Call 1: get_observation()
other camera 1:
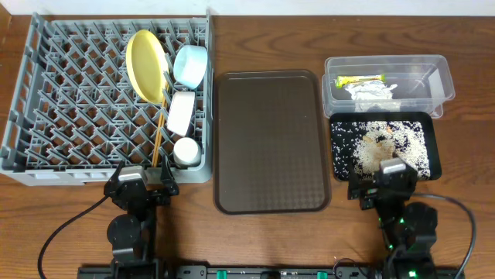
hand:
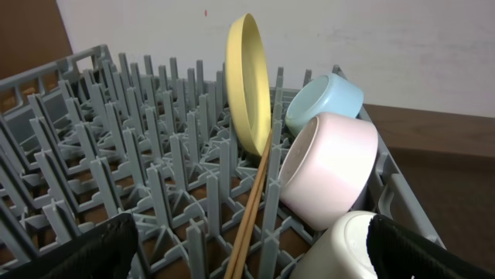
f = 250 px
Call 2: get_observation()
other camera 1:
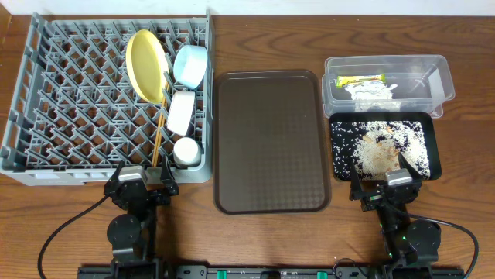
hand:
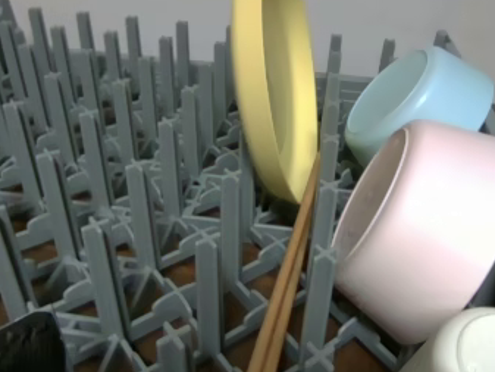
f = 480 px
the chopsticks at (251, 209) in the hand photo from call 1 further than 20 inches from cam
No
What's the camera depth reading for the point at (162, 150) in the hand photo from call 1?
14.2 inches, roughly.
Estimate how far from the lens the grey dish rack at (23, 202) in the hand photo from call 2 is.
Roughly 14.5 inches.
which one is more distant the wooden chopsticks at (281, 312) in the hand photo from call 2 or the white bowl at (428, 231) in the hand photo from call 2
My answer is the wooden chopsticks.
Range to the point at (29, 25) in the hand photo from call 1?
It's roughly 20.0 inches from the lens.
